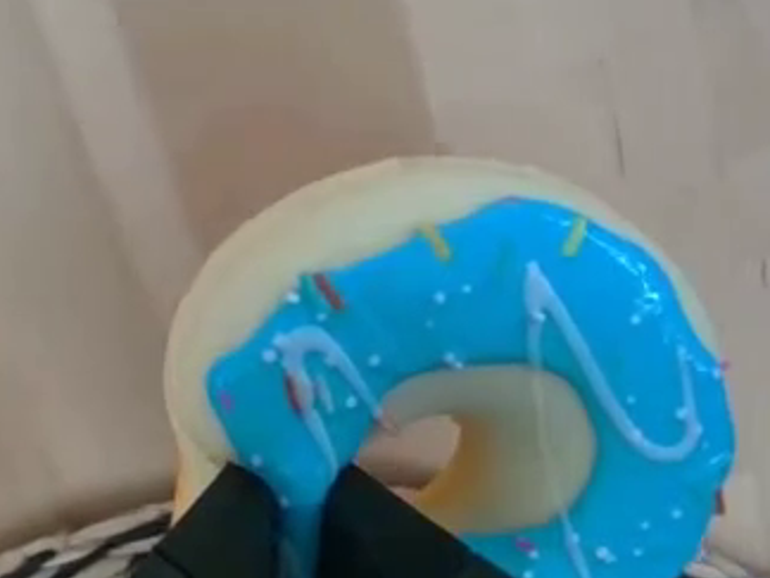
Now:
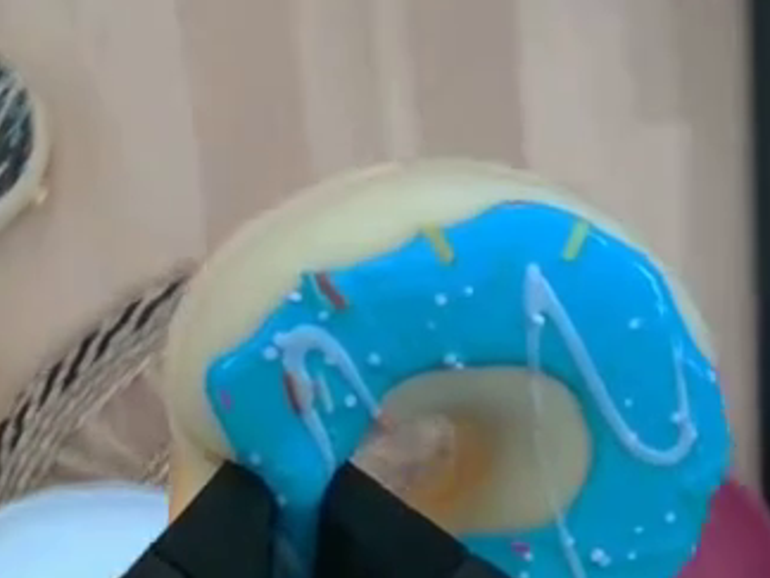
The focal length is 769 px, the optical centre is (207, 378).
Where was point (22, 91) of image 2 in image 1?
out of view
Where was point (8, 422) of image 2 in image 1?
out of view
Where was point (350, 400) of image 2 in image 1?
moved
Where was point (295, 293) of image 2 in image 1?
moved
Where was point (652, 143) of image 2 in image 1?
[768, 183]
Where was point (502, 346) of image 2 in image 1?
moved
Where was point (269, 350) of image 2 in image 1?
moved
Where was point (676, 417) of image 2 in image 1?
moved
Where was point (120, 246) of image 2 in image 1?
out of view
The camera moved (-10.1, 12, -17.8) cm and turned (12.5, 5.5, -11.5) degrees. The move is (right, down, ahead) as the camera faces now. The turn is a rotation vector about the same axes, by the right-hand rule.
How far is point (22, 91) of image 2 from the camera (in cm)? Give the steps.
Same point in image 1: out of view, so can't triangulate
Depth by eye: about 29.4 cm
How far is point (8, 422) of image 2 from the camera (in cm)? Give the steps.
Same point in image 1: out of view, so can't triangulate
Depth by eye: about 33.4 cm
